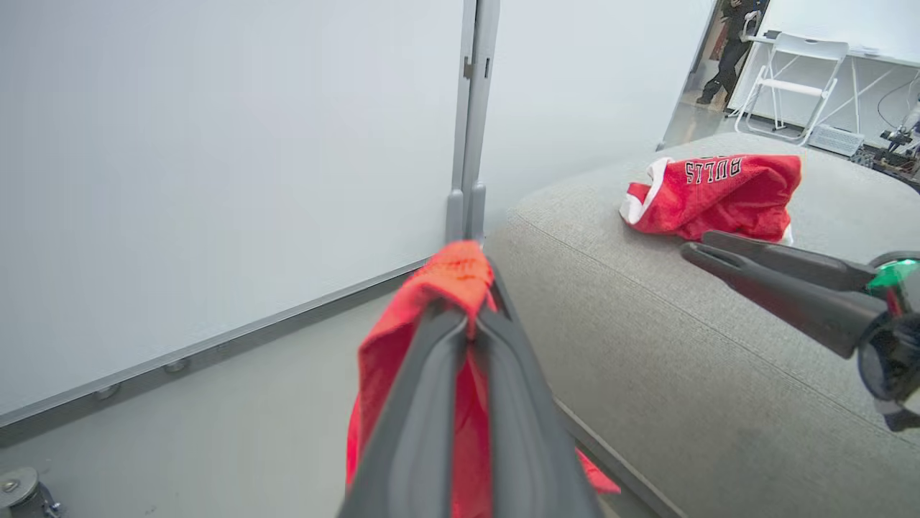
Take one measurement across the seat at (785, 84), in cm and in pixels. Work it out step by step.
Real size ≈ 57.3 cm
Edges: (759, 71), (825, 104)
Size in pixels = √((825 - 759)² + (104 - 71)²) = 74 px
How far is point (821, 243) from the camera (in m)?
0.432
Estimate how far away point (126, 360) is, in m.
0.480
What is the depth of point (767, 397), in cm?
29.7
